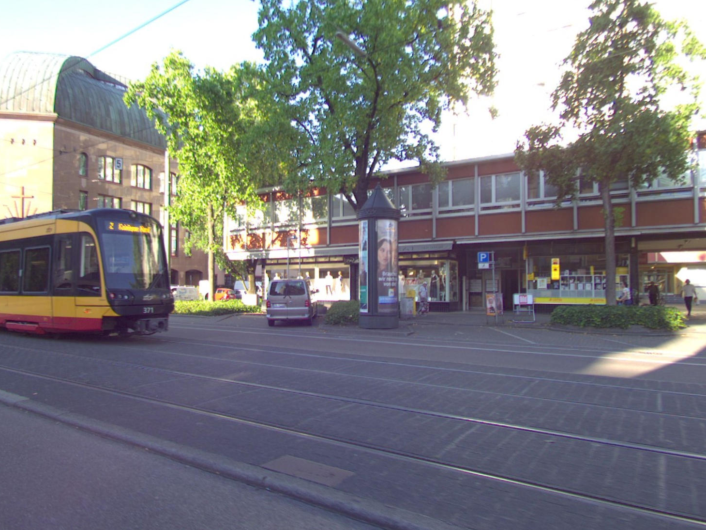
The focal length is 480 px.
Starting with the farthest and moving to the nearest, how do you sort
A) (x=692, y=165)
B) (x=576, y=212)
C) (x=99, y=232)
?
(x=576, y=212) → (x=692, y=165) → (x=99, y=232)

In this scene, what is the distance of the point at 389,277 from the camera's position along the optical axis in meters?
18.0

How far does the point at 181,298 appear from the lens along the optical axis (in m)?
11.6

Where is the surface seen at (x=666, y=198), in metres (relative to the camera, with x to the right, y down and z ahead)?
(13.41, -2.76, 22.38)

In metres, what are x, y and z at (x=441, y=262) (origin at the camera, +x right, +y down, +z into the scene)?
(5.45, -0.16, 30.98)

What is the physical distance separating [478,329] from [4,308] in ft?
53.6

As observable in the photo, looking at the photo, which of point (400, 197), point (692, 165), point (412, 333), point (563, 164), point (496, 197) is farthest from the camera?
point (400, 197)

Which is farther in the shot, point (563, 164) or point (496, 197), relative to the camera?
point (496, 197)

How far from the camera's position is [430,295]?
29.6 metres

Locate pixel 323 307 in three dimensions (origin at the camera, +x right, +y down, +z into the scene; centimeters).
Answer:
(-168, 234, 2695)

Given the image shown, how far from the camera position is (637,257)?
24.5 metres

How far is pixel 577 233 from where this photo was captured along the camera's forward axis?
2396 centimetres

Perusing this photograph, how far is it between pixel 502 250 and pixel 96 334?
2544cm

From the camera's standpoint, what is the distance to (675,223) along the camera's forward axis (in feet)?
72.8

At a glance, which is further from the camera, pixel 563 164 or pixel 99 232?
pixel 563 164

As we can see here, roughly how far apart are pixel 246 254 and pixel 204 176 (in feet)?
22.6

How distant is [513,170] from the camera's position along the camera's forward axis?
2525 cm

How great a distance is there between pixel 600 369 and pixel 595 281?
72.9ft

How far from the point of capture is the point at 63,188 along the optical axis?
41.1 meters

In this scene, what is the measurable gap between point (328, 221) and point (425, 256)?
6.26 meters

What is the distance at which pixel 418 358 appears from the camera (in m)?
10.8

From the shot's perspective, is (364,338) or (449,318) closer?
(364,338)

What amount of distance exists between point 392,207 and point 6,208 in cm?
3752
